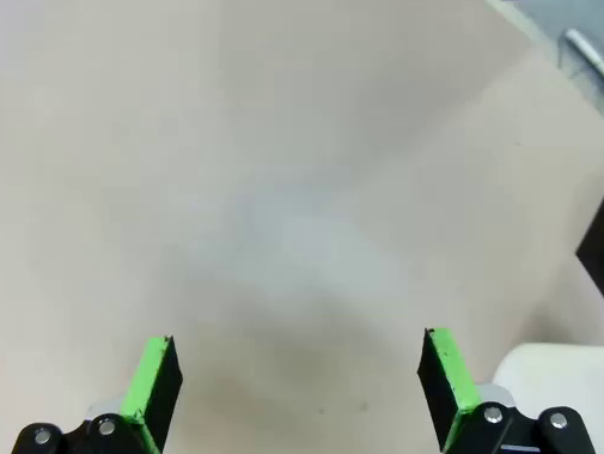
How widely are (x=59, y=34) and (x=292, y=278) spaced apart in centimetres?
22.2

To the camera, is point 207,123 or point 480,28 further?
point 480,28

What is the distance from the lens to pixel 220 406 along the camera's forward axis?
23.4cm

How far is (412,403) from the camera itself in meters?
0.254

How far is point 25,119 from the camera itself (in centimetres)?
23.0

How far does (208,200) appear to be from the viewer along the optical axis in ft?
0.804

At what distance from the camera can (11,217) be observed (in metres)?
0.222

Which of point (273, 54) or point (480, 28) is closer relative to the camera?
point (273, 54)

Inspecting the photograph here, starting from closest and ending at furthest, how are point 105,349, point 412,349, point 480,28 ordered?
point 105,349, point 412,349, point 480,28

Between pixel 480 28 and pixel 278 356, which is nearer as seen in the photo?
pixel 278 356

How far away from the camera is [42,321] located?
22.0 cm

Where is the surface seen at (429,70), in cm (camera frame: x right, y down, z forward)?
(9.0, -10.8, 28.1)

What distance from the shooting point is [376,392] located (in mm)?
250

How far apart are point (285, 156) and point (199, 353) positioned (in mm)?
125

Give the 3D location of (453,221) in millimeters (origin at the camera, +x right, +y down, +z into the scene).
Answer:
(98, -4, 271)

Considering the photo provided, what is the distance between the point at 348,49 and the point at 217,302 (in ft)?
0.592

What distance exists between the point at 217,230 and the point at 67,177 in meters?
0.096

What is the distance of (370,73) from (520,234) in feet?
0.495

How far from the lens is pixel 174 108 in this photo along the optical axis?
0.811ft

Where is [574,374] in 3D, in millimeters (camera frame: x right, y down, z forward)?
(214, 113, 279)

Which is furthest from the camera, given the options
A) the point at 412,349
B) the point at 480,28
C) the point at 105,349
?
the point at 480,28

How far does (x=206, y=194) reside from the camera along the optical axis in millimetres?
245

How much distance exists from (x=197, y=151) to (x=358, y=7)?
151mm
